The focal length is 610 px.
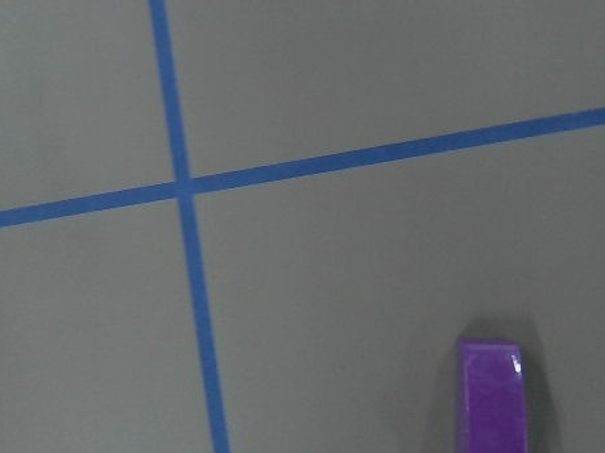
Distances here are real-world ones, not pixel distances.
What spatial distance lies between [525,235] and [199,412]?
190 mm

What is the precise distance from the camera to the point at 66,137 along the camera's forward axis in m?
0.325

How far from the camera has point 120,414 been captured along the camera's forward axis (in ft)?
1.036

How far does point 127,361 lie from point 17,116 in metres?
0.142

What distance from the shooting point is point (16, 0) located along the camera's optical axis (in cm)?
33.1

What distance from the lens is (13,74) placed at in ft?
1.078

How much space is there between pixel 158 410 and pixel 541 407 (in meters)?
0.194

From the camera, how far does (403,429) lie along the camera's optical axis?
30.9 centimetres

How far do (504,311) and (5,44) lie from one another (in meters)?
0.298

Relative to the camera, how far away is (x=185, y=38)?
32.6cm

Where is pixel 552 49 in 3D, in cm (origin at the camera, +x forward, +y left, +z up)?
(31.9, -13.1, 9.3)

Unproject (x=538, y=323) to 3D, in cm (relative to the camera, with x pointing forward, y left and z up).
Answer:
(31.1, -12.0, -4.9)

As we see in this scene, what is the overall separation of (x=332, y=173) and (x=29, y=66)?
0.171 metres

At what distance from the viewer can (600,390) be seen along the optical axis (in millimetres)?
308

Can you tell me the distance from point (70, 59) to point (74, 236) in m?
0.094

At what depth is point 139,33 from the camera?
1.074 feet

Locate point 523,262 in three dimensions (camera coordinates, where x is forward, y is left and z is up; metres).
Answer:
(0.313, -0.113, -0.019)

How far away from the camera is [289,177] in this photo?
1.050 feet
